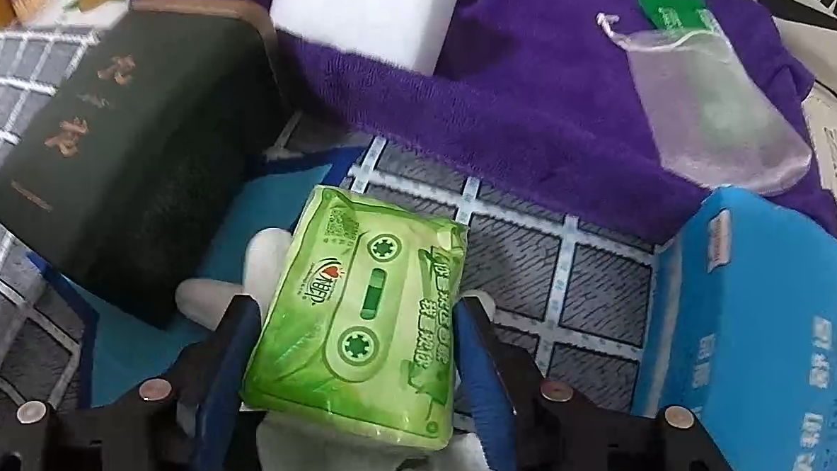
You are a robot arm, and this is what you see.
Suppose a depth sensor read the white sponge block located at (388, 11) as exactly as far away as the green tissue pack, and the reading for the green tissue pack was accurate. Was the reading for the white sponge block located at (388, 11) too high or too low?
Too low.
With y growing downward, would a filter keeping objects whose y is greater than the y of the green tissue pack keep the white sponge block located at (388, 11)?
No.
